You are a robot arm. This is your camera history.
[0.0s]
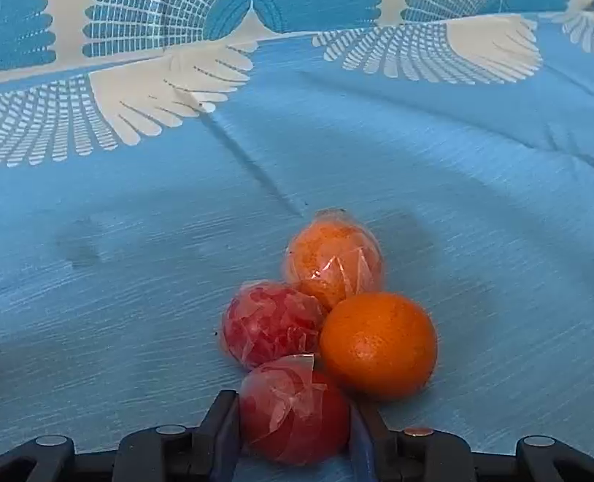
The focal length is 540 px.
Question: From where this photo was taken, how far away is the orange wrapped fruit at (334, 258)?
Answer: about 185 millimeters

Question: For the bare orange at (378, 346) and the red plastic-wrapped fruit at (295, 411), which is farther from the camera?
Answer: the bare orange

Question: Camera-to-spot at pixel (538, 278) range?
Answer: about 211 millimeters

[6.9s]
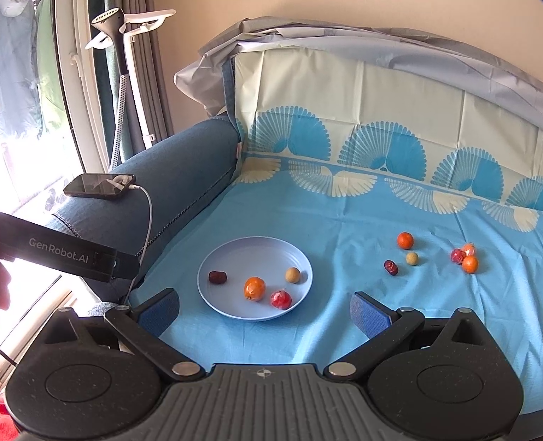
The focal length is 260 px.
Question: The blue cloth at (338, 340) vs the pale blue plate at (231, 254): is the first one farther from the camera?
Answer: no

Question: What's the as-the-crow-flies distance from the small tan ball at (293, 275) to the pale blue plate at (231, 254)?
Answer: about 130 millimeters

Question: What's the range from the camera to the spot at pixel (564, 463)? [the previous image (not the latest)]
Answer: about 78 millimeters

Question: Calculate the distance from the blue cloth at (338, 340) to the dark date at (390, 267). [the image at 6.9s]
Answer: about 180 millimeters

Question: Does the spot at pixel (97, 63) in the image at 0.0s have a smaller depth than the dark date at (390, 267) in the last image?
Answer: yes

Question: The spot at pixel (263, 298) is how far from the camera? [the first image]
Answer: about 176 millimeters

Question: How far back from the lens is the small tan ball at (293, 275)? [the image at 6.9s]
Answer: about 439 millimeters

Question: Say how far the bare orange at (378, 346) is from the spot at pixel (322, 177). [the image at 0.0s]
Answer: about 129 millimeters

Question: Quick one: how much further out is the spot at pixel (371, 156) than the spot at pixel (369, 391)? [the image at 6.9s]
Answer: about 678 millimeters

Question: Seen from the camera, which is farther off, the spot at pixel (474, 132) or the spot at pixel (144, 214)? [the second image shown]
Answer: the spot at pixel (474, 132)

